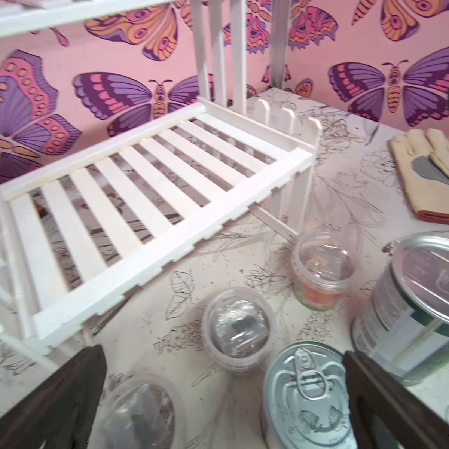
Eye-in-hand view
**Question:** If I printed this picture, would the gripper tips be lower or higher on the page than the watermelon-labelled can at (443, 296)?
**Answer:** Lower.

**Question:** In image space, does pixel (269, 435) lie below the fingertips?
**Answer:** Yes.

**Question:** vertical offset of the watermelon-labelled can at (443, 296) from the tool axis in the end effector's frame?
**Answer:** 3.7 cm down.

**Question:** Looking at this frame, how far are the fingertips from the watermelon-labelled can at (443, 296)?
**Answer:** Around 17.5 cm.

